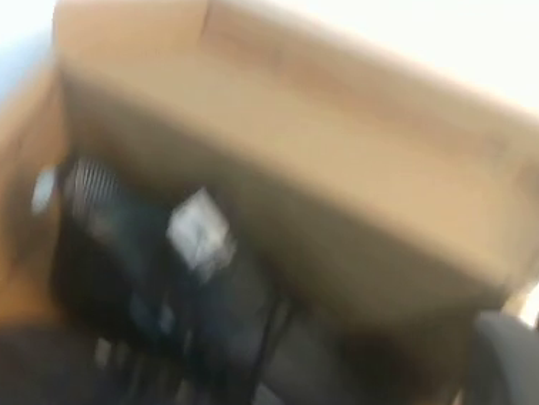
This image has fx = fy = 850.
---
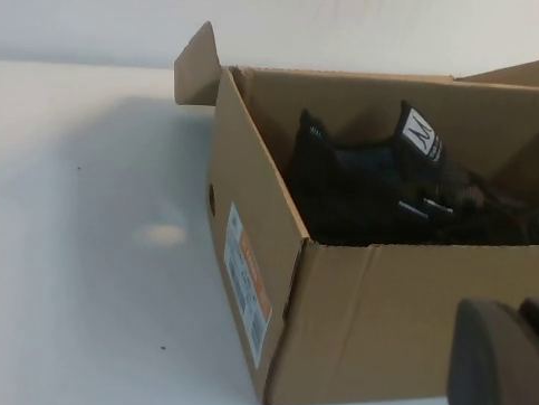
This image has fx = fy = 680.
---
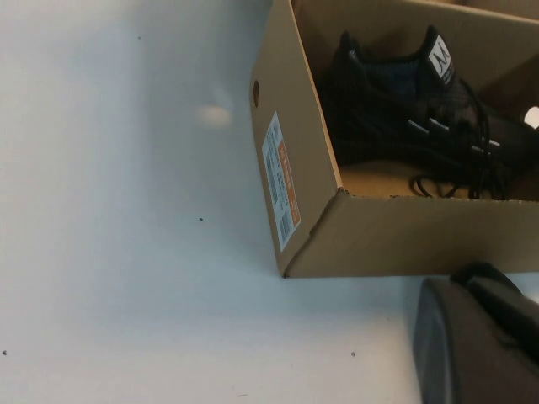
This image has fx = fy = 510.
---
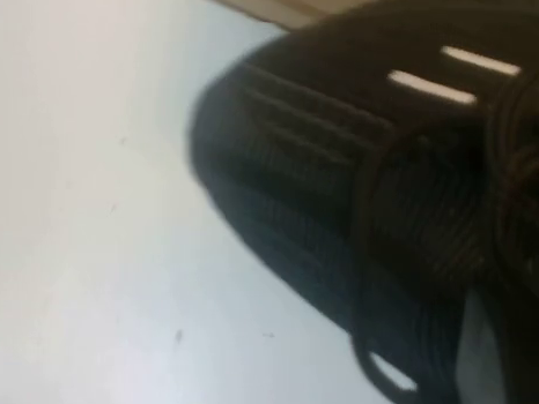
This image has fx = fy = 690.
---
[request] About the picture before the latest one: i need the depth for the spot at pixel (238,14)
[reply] 58.2 centimeters.
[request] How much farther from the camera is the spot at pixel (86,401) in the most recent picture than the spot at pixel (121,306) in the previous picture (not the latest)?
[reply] 14.3 centimeters.
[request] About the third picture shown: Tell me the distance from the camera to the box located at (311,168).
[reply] 34.9 centimeters.
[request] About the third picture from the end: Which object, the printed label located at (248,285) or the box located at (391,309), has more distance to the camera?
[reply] The printed label.
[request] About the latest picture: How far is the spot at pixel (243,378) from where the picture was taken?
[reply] 42.4 centimeters.
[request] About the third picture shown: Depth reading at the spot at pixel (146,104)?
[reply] 47.5 centimeters.
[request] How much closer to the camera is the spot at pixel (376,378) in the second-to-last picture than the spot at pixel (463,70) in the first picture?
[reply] 36.8 centimeters.
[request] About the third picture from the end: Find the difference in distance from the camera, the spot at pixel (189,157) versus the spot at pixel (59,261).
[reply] 15.5 centimeters.
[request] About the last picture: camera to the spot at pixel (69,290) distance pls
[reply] 54.1 centimeters.
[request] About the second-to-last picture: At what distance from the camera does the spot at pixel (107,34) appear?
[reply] 51.0 centimeters.
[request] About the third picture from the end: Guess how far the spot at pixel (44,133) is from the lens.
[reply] 62.3 centimeters.
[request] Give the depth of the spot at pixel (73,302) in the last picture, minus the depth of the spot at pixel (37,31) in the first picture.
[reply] -25.0 centimeters.
